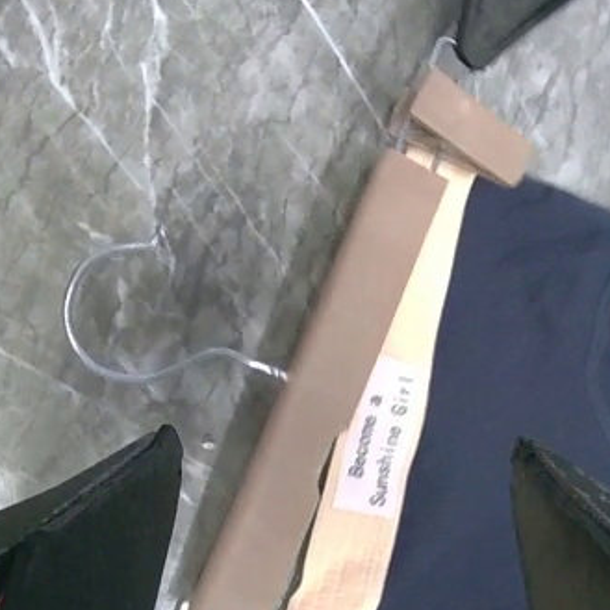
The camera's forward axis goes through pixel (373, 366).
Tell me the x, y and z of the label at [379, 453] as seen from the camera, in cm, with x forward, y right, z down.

[29.2, 0.2, 3.5]

